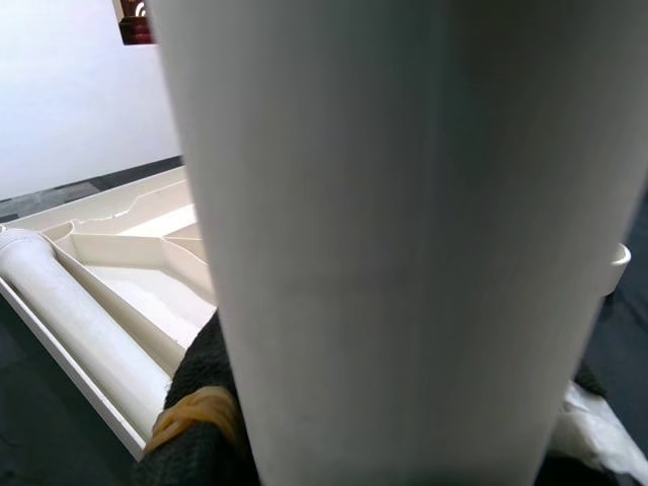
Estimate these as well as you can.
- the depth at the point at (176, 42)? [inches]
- about 1.9 in
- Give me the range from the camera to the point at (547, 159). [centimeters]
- about 4.3 cm
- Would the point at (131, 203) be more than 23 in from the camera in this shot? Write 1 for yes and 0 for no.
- 0
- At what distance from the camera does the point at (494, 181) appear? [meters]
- about 0.043 m
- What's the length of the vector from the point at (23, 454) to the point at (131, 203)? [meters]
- about 0.288 m
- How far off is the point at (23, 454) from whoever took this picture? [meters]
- about 0.213 m
